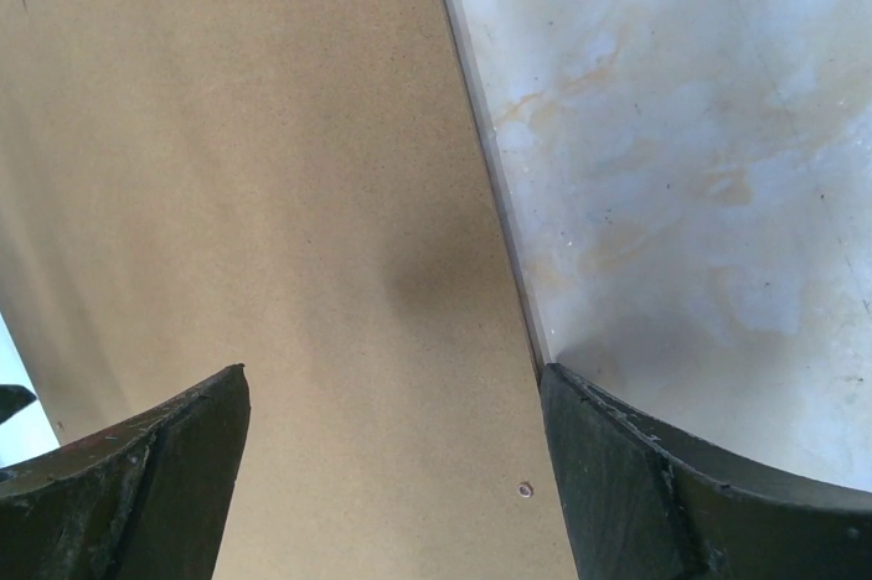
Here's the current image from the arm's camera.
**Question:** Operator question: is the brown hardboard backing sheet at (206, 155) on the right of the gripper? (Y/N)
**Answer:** N

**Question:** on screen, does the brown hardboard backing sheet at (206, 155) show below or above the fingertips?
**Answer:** above

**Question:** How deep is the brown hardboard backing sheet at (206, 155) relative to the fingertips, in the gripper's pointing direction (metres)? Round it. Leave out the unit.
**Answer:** 0.09

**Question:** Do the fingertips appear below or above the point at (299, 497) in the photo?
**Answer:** above

